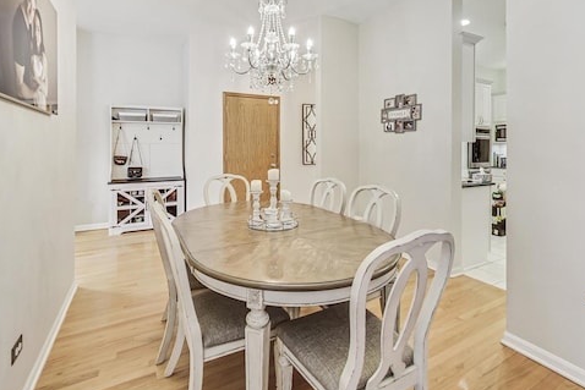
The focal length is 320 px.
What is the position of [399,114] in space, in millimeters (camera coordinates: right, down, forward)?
(1197, -919, 3545)

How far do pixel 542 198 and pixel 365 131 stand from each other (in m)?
2.41

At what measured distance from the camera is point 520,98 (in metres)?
1.96

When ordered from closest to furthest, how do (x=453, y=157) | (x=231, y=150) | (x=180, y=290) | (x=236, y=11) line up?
(x=180, y=290)
(x=453, y=157)
(x=236, y=11)
(x=231, y=150)

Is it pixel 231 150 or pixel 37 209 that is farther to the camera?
pixel 231 150

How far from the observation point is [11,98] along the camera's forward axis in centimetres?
135

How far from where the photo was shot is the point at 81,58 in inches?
175

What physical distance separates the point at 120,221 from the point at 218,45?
2893 millimetres

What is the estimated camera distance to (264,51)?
2454 mm

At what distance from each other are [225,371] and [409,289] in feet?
5.71

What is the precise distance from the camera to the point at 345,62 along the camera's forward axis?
159 inches

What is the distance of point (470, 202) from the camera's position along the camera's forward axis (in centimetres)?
342

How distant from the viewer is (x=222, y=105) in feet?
14.9

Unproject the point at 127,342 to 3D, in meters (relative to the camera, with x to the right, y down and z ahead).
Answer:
(-1.06, 0.94, 2.13)

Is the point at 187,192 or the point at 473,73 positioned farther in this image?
the point at 187,192

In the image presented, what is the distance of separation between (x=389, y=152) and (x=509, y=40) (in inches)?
73.0

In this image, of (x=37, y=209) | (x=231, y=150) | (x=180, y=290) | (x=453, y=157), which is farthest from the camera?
(x=231, y=150)

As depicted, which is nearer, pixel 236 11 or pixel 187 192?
pixel 236 11

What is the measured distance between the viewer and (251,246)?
1610mm

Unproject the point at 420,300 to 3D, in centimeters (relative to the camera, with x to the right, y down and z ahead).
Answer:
(44, 36, 115)

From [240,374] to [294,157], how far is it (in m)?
2.98

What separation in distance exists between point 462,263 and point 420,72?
200 centimetres

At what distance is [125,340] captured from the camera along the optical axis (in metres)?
2.16
